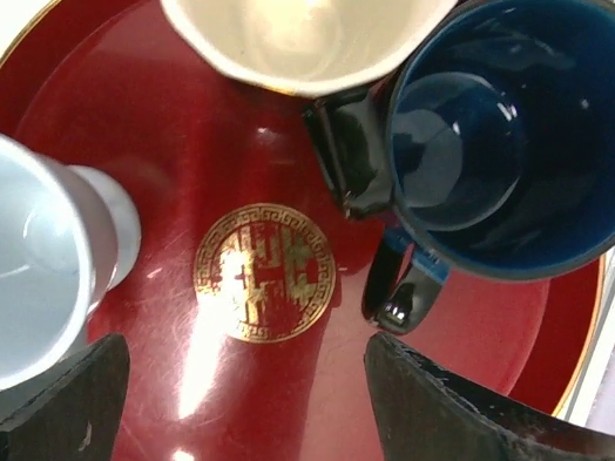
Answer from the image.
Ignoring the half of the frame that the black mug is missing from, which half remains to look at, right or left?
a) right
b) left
a)
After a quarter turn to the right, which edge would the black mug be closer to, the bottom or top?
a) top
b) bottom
b)
